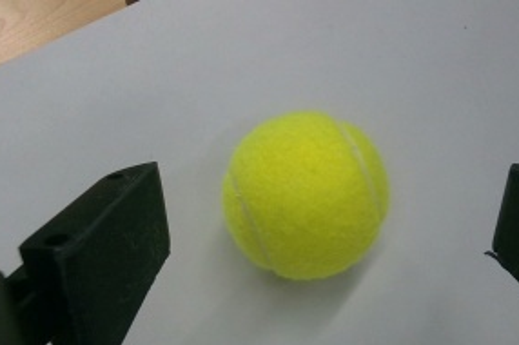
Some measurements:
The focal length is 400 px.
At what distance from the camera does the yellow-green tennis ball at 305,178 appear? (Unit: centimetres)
I'd say 13.1 centimetres.

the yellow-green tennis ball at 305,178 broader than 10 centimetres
No

